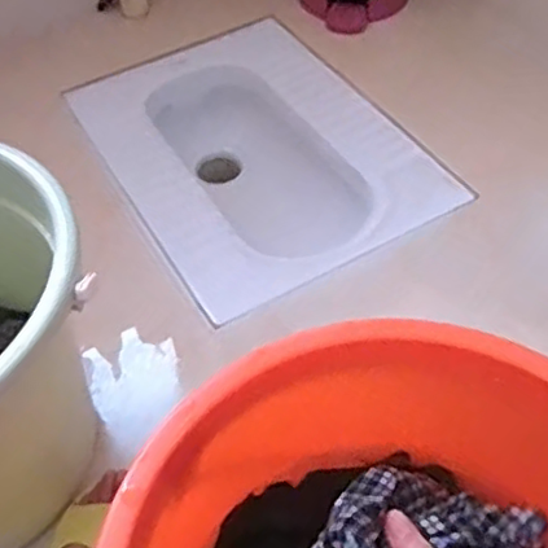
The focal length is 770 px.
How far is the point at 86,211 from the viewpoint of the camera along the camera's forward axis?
1122 mm

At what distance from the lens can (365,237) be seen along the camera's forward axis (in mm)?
1086

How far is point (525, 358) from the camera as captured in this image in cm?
53.4

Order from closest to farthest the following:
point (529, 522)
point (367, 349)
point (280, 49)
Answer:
1. point (529, 522)
2. point (367, 349)
3. point (280, 49)

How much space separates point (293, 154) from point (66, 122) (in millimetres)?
413

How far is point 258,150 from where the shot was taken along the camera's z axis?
143.0cm

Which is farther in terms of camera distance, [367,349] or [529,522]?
[367,349]

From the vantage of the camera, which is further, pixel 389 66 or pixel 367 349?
pixel 389 66

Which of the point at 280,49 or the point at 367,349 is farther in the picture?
the point at 280,49

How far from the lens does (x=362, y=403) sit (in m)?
0.64

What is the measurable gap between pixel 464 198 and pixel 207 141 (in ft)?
1.71

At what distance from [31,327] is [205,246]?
0.51 meters

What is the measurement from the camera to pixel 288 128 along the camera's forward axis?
1407 millimetres

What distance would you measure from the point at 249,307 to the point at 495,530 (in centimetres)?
65.2

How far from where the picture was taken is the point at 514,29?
1312 mm

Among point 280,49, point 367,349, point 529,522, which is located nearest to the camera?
point 529,522

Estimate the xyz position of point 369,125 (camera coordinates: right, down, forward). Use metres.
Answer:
(0.155, -0.242, 1.238)

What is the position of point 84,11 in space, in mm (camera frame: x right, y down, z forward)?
(-350, -488, 1407)

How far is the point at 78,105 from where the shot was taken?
1.27m

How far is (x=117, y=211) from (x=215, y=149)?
35.5 cm

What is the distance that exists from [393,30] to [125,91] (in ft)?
1.65

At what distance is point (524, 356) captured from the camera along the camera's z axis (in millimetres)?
534

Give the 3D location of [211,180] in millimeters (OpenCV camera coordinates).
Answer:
(-117, -176, 1439)
